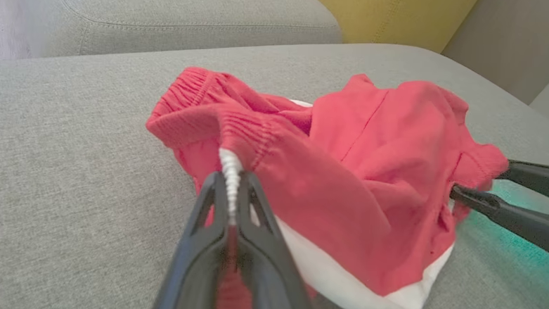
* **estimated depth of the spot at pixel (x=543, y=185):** 27 centimetres.
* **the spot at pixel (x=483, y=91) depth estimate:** 54 centimetres.
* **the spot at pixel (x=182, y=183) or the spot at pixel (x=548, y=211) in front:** The spot at pixel (x=182, y=183).
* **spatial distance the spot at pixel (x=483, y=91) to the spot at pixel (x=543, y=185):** 31 centimetres.
